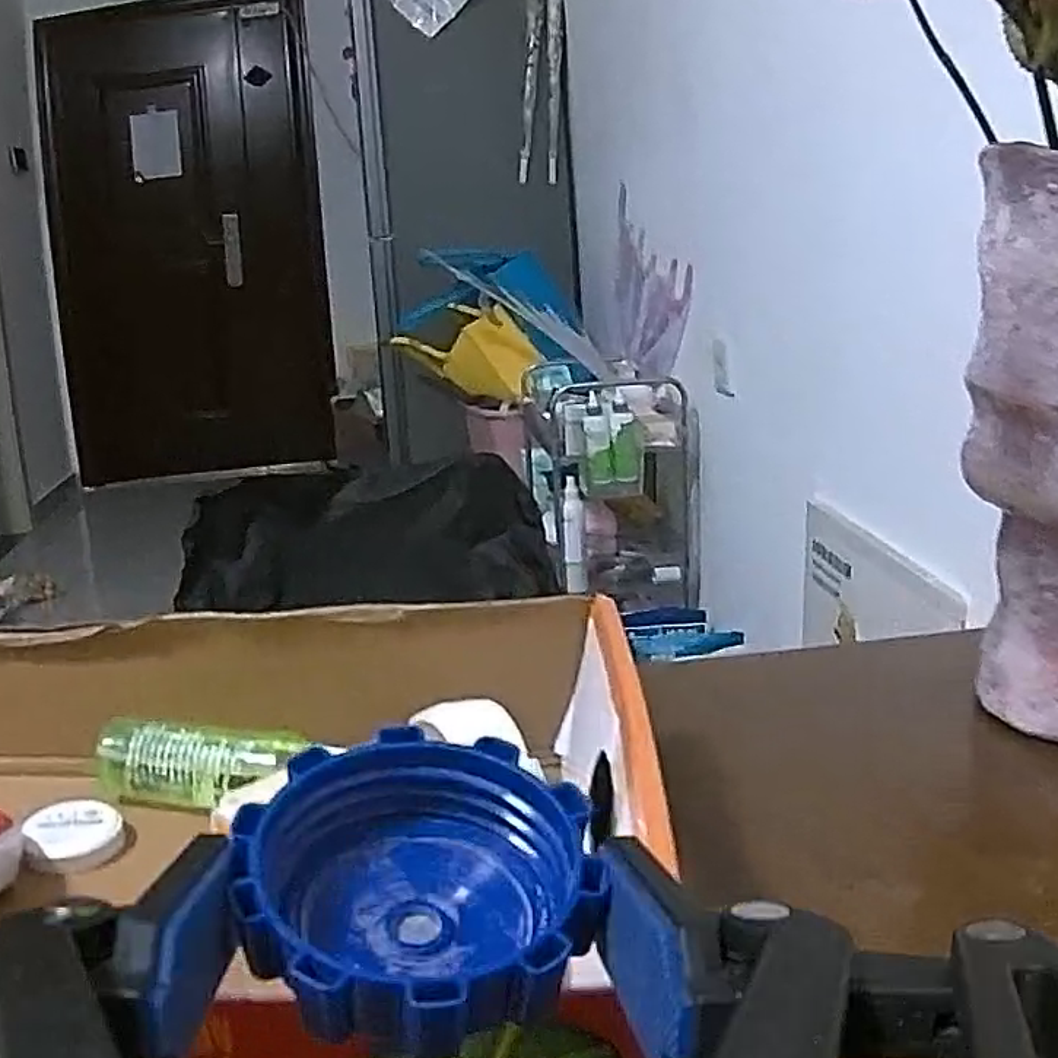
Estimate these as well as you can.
Would a hand coming straight in from the left edge of the frame pass the blue ridged cap at (418,895)'s horizontal position before reaching the green bottle at (199,756)'s?
no
Starting at the camera, which would the arm touch after the shorter straight move, the green bottle at (199,756) or the blue ridged cap at (418,895)?
the blue ridged cap
If the green bottle at (199,756) shifted slightly left in the frame, would the horizontal distance between the green bottle at (199,756) and the blue ridged cap at (418,895) shrink?
no
